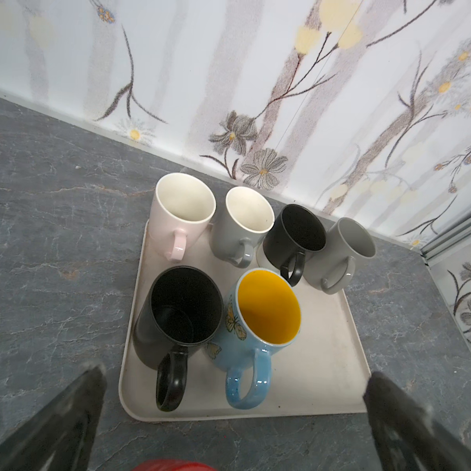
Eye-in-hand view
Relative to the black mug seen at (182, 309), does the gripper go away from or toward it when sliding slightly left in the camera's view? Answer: toward
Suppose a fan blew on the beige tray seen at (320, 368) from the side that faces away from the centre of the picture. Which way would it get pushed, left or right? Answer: left
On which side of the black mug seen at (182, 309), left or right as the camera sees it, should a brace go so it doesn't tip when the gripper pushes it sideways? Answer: left
